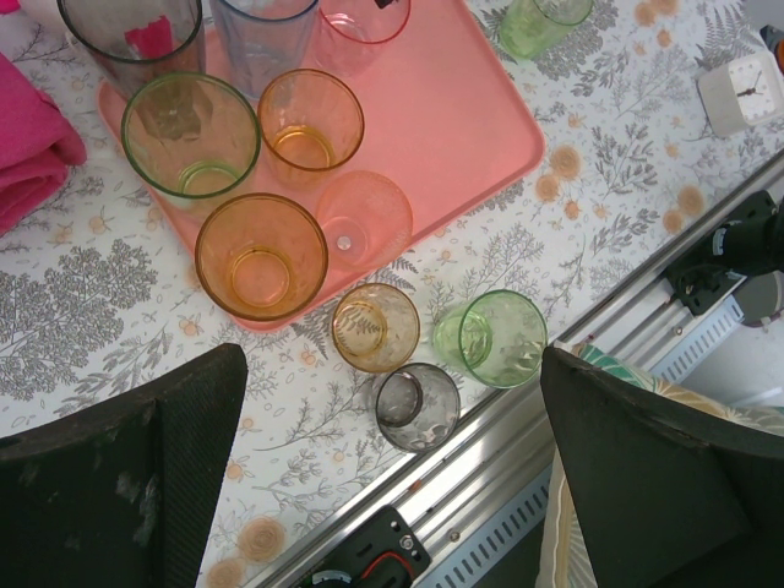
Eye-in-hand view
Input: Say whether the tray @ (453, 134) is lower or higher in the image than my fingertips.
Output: Higher
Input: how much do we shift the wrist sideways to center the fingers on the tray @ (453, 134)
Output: 6.4 centimetres to the right
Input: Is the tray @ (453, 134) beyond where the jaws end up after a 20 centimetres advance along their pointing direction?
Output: Yes
